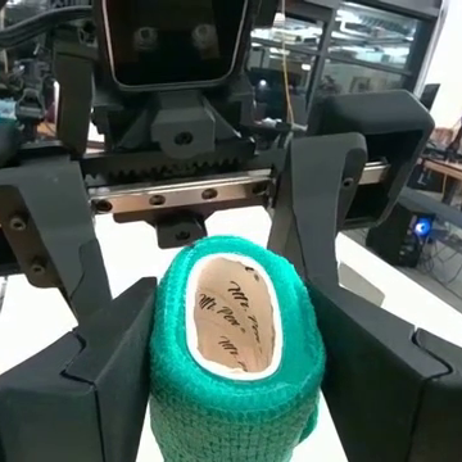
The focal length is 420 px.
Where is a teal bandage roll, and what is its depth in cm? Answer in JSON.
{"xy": [236, 347], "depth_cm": 11.6}
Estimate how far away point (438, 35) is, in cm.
431.2
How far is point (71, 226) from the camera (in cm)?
13.3
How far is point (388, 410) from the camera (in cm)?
6.7
